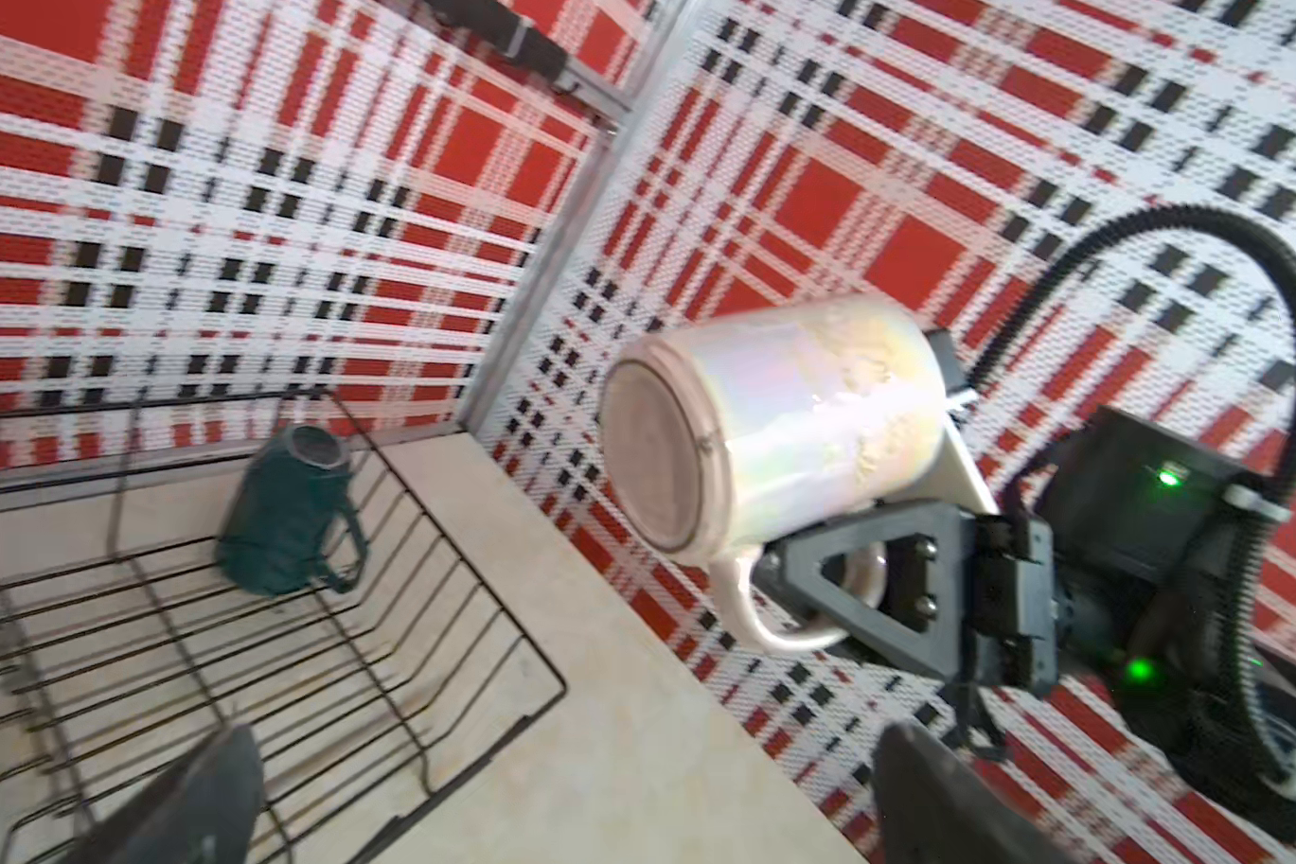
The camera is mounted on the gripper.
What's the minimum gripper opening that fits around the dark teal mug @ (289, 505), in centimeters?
9.1 cm.
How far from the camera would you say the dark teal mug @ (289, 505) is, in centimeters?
47.2 cm.
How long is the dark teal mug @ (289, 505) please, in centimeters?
12.9 cm.
